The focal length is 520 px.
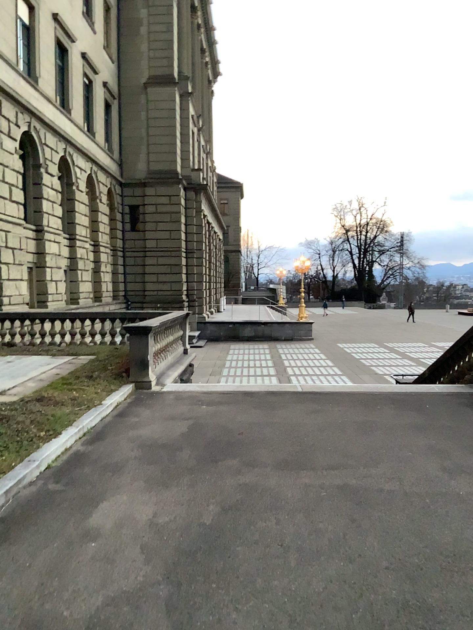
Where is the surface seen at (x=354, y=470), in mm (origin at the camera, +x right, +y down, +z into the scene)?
(1072, 1457, 4703)

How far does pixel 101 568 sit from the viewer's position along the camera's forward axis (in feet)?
9.94

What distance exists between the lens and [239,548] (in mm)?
3281

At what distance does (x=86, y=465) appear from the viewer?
15.7 ft

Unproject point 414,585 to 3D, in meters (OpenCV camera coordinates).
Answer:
(0.99, 1.54, 2.89)

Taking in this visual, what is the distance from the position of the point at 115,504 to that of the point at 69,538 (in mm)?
581

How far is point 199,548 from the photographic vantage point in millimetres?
3275

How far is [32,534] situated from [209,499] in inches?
50.6

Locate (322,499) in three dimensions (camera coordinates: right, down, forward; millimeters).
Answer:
(677, 1488, 4062)

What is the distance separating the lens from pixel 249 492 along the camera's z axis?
4199mm

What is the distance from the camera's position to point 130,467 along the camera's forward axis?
186 inches

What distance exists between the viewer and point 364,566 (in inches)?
121

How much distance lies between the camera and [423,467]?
15.6 ft

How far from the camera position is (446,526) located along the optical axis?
3.63m
